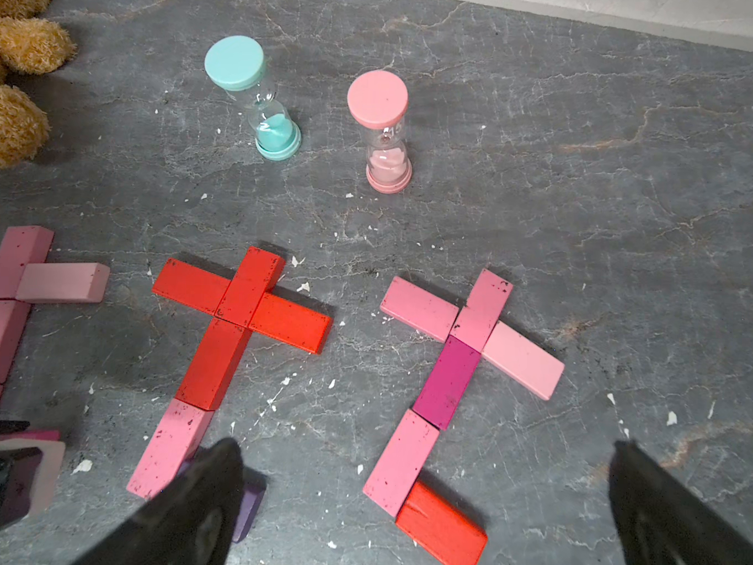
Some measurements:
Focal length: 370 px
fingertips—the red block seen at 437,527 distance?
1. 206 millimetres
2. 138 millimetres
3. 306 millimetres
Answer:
1
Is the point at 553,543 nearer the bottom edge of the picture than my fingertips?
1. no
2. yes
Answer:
2
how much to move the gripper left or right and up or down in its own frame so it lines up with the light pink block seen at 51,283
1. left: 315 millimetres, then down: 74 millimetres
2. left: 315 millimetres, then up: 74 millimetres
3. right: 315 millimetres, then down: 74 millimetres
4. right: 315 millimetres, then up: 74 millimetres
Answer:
1
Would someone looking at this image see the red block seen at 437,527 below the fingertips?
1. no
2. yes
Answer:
2
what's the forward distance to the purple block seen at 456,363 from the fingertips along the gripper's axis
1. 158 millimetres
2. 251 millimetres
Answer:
1
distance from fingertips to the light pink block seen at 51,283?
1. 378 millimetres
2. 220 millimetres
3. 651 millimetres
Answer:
1
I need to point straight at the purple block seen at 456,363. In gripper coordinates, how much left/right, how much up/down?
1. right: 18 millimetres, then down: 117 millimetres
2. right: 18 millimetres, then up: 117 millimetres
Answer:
1
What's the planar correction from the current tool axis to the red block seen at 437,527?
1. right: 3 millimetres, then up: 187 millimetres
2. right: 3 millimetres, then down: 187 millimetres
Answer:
2
